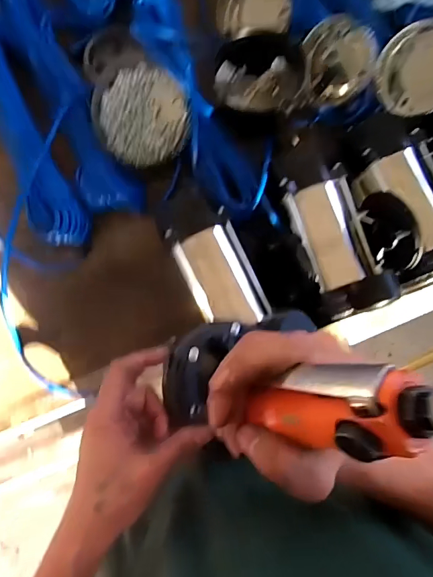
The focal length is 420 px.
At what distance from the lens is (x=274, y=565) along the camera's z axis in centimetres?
25.9

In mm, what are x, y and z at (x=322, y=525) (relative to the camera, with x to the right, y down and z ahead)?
(69, 154, 268)

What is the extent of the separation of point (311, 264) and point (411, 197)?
15.8cm

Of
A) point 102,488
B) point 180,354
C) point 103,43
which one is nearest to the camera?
point 102,488

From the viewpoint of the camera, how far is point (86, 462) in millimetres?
324

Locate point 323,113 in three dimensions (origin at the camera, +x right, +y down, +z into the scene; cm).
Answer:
(15.6, -25.4, 62.0)

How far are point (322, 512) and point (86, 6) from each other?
71.2cm

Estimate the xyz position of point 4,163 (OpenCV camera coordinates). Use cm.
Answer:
(-32.1, -18.9, 65.3)

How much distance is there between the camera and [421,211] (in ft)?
1.783

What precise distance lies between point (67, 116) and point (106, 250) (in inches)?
7.64

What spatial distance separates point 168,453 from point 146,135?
0.451 meters

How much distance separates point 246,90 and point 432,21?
0.251 meters

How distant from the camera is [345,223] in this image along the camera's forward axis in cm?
55.7

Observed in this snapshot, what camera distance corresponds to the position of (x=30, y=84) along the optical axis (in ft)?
2.033

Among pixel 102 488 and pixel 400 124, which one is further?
pixel 400 124

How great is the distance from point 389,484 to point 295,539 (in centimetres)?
8.1

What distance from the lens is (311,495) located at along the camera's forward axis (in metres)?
0.218

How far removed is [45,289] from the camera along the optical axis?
618 mm

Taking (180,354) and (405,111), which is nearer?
(180,354)

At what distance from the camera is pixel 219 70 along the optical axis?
1.952 ft

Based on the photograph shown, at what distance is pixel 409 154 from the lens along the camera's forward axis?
567mm

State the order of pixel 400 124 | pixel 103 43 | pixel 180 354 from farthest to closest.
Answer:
pixel 103 43 → pixel 400 124 → pixel 180 354
